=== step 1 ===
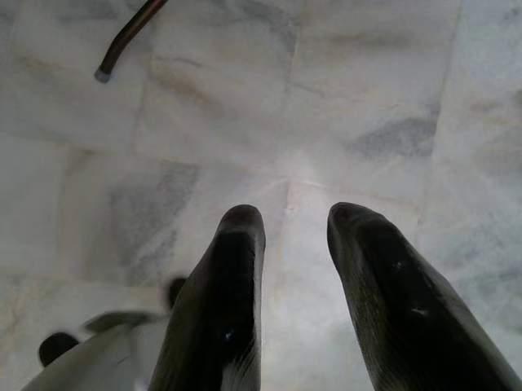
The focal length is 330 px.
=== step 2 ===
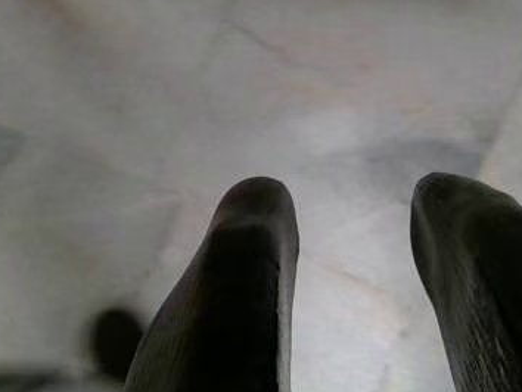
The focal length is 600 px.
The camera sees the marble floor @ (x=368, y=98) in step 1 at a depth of 0.696 m.
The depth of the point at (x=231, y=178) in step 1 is 0.672 m.
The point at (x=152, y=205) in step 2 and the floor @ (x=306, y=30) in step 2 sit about 0.260 m from each other.
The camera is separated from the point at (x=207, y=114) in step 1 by 0.679 m.
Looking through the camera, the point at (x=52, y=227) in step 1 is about 0.649 m away.
